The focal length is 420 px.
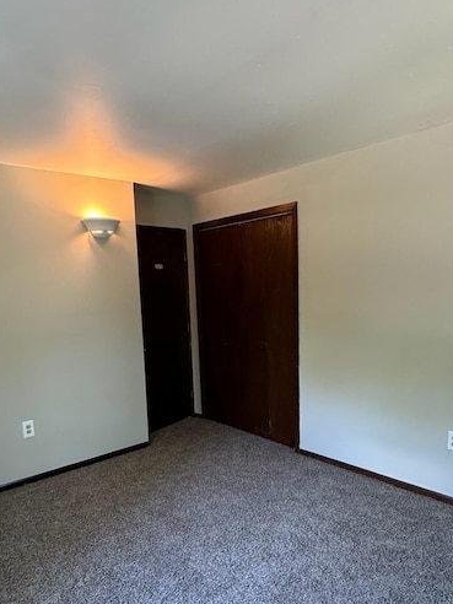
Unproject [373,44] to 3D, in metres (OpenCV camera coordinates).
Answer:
(0.55, -0.94, 1.71)

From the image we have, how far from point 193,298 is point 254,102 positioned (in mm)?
2524

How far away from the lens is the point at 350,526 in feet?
7.63

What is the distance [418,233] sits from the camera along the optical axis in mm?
2710

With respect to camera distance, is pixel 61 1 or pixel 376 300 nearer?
pixel 61 1

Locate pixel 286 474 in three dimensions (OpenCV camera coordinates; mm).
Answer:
(445, 1298, 3028)

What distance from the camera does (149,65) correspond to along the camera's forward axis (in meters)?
1.75

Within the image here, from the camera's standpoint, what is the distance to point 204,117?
7.56 feet

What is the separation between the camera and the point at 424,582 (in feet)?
6.03

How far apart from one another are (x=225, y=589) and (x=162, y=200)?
3.40 m

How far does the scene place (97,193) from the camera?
3433mm

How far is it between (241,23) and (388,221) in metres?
1.70

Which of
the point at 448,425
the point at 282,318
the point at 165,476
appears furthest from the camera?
the point at 282,318

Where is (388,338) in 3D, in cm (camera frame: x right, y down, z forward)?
(109, 26, 286)

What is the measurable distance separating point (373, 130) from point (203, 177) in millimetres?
1416

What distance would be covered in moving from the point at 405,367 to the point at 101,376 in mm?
2301

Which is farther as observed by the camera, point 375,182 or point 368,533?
point 375,182

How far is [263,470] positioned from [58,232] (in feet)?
7.72

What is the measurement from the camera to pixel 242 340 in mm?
3951

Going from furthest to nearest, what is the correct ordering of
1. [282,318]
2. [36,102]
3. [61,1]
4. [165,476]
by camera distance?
[282,318]
[165,476]
[36,102]
[61,1]

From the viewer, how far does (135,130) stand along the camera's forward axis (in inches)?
95.6

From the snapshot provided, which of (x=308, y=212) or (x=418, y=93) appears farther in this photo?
(x=308, y=212)

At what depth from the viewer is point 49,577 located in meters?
1.93
